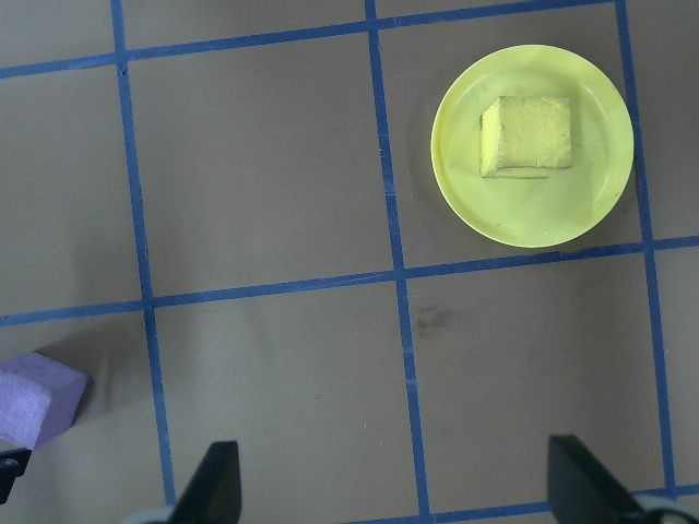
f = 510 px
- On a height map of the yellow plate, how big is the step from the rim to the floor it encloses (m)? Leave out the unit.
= 0.015
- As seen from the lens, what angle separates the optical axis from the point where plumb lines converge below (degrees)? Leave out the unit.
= 2
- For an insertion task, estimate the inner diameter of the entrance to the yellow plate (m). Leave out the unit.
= 0.174
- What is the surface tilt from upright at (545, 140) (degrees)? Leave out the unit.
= 89
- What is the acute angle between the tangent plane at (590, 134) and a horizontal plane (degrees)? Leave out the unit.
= 4
